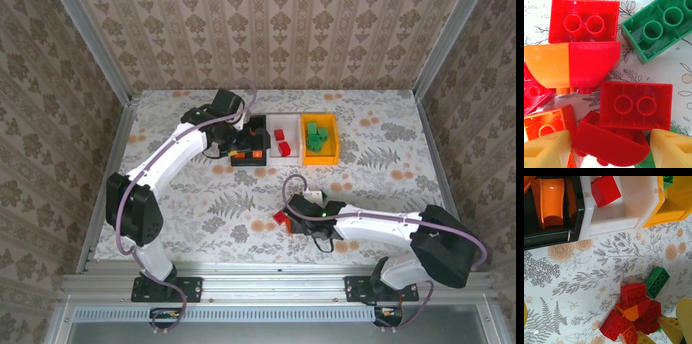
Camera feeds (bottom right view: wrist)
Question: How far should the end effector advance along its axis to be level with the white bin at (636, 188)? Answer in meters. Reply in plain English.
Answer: In the pointing direction, the distance still to close between the jaws and the white bin at (636, 188) is 0.204 meters.

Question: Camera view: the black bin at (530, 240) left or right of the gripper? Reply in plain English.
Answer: The black bin at (530, 240) lies to the gripper's left.

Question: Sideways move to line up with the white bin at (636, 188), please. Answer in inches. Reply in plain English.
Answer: In the left-right direction, the white bin at (636, 188) is displaced from the claw by 2.4 inches right.

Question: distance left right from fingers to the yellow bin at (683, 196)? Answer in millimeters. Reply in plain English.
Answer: For the fingers to line up with the yellow bin at (683, 196), the hand should shift 169 millimeters right.

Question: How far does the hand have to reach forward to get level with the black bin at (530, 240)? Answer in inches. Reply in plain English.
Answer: Looking down the gripper's axis, the fingertips are behind the black bin at (530, 240) by 4.3 inches.

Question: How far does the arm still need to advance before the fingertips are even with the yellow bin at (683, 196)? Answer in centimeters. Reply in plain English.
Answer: In the pointing direction, the distance still to close between the jaws and the yellow bin at (683, 196) is 25.4 centimeters.

